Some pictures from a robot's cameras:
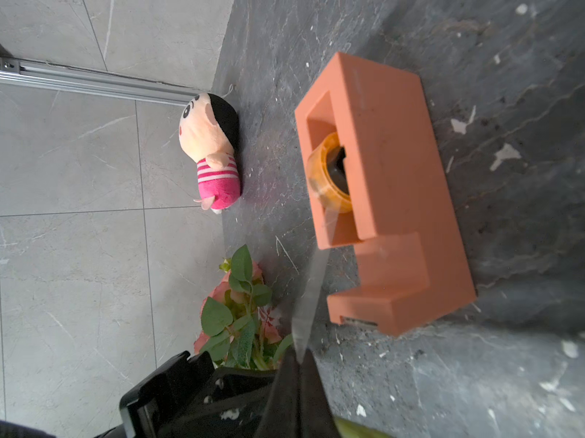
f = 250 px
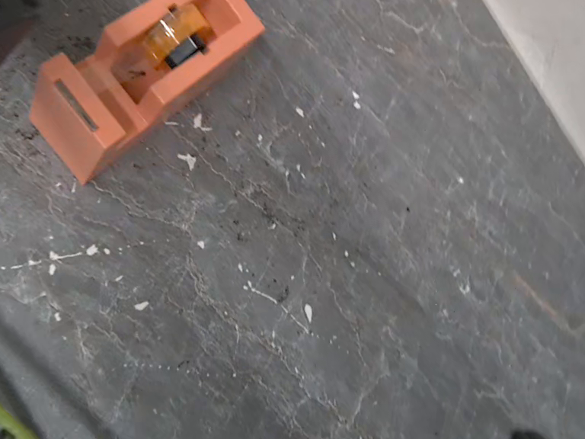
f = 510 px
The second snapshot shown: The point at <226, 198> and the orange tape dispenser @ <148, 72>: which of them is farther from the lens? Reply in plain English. That's the point at <226, 198>.
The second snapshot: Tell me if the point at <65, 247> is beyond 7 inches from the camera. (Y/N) Y
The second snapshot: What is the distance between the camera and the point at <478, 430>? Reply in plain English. I'd estimate 14.5 inches.
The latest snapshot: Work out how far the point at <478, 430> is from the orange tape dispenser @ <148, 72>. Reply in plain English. I get 12.0 inches.
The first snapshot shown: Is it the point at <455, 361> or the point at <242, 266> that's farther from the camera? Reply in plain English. It would be the point at <242, 266>.
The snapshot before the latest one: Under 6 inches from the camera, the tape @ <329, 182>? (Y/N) Y
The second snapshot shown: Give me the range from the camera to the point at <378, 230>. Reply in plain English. It's about 14.0 inches away.
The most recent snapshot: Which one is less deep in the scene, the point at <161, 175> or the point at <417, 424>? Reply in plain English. That's the point at <161, 175>.
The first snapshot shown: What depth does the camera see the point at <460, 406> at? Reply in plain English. It's roughly 4.9 inches from the lens.
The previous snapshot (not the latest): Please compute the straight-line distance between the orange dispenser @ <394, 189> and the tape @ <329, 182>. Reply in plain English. ~1.1 inches
